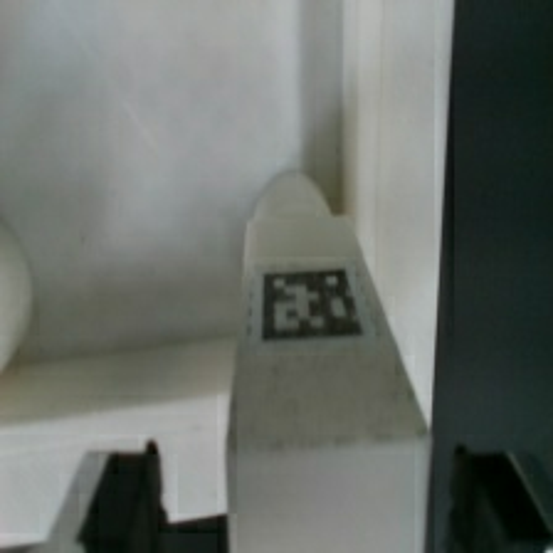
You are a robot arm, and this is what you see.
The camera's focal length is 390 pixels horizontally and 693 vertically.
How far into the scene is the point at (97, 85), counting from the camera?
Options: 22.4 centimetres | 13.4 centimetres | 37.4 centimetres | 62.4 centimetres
13.4 centimetres
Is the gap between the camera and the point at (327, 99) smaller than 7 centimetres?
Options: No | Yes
No
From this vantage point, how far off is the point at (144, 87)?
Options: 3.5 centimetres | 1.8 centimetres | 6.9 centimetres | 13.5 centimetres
13.5 centimetres
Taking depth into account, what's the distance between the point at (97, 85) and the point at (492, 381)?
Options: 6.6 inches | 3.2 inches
6.6 inches
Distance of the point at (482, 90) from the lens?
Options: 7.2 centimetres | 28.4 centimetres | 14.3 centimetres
14.3 centimetres
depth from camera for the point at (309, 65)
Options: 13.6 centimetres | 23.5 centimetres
13.6 centimetres
